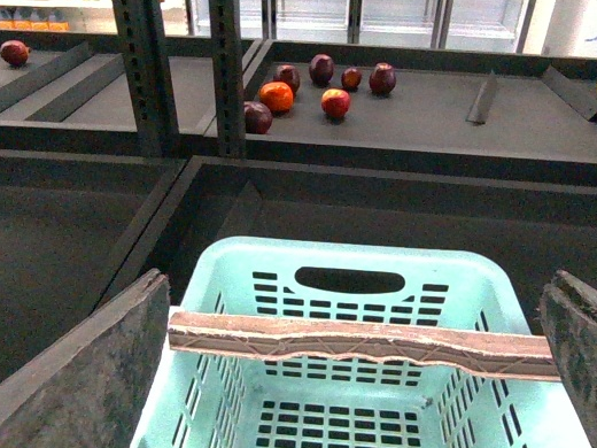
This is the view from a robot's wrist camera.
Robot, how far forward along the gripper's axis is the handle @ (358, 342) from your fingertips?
About 7.2 cm along the axis.
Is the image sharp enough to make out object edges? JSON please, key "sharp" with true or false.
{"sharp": true}
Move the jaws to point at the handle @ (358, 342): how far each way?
1.2 cm right and 10.6 cm down.
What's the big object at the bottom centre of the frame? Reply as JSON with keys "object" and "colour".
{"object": "plastic basket", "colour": "mint green"}
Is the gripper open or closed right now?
It's open, with the two fingers wide apart at the left and right edges.
